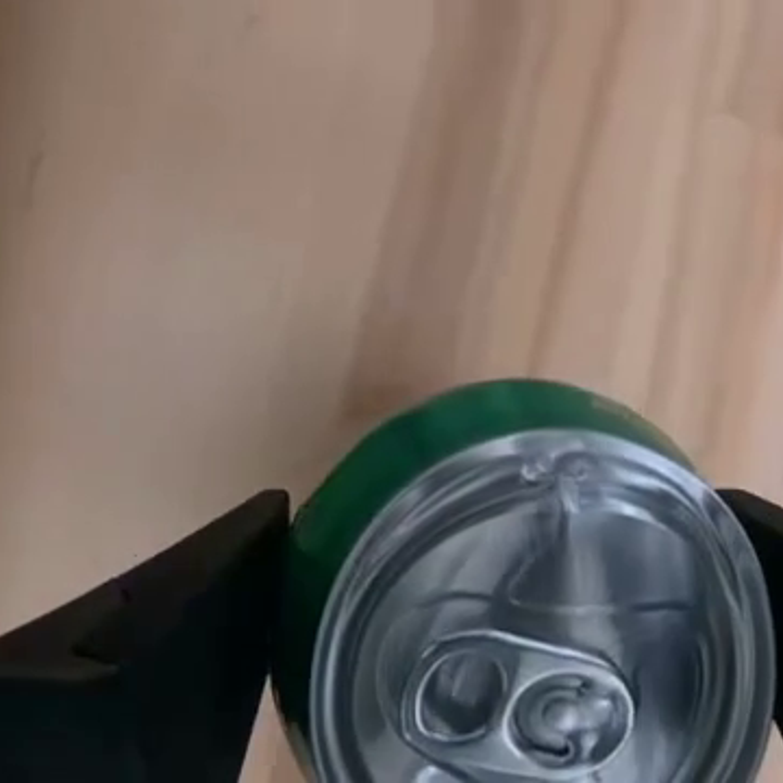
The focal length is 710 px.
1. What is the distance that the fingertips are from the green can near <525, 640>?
3.4 centimetres.
